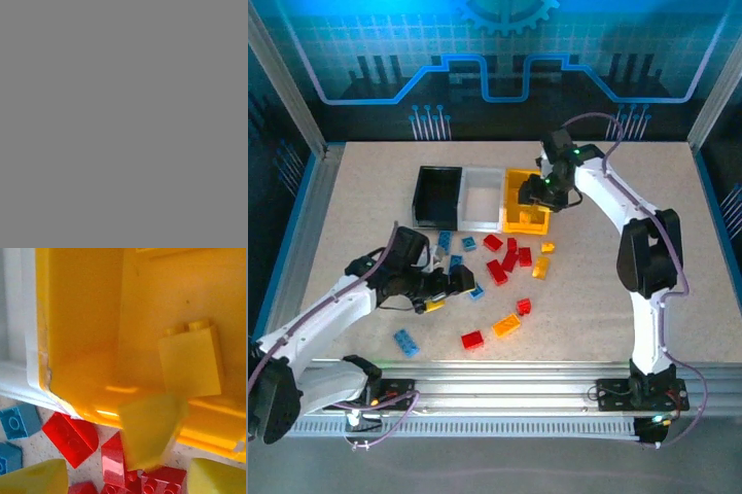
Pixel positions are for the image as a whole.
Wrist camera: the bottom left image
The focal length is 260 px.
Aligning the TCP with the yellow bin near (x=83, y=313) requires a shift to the left.
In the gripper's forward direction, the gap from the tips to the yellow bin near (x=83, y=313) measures 8.6 centimetres.
